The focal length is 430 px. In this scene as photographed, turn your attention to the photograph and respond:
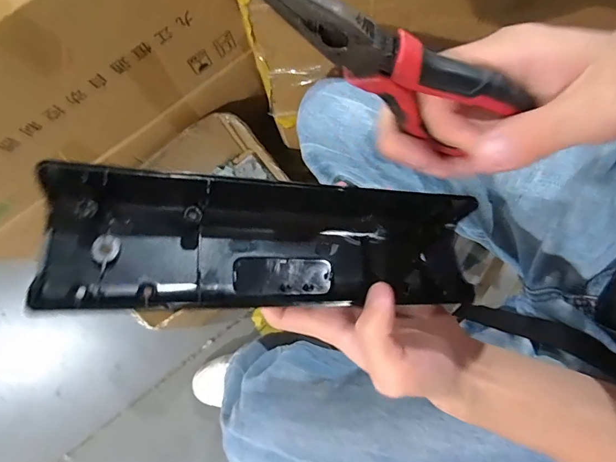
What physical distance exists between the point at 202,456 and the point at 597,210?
849mm

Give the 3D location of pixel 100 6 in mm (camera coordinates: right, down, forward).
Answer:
(-229, -249, 486)

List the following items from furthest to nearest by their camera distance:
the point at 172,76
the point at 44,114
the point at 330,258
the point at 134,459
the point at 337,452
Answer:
the point at 134,459 → the point at 172,76 → the point at 44,114 → the point at 337,452 → the point at 330,258

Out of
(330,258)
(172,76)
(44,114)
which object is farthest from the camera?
(172,76)

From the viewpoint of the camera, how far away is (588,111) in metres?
0.16

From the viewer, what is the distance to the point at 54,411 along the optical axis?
0.92 m

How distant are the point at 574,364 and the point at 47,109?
0.64 meters

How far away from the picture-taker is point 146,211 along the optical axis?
0.24m

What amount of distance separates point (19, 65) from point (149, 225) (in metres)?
0.37

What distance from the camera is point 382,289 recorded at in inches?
9.48

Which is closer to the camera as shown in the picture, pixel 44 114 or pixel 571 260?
pixel 571 260

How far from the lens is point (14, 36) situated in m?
0.45

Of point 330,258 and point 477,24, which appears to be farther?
point 477,24

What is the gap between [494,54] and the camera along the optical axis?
174 millimetres

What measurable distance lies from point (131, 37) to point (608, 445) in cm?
62.6

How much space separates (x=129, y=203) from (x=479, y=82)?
18.4cm

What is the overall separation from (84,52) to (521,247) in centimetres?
53.5

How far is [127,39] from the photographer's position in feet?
1.77

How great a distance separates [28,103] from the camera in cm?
52.8

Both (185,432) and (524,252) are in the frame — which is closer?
(524,252)

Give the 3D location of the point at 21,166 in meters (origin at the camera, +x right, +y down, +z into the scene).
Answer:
(-0.386, -0.088, 0.606)

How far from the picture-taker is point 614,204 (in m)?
0.37

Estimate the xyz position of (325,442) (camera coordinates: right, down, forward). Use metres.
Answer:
(0.015, 0.177, 0.367)
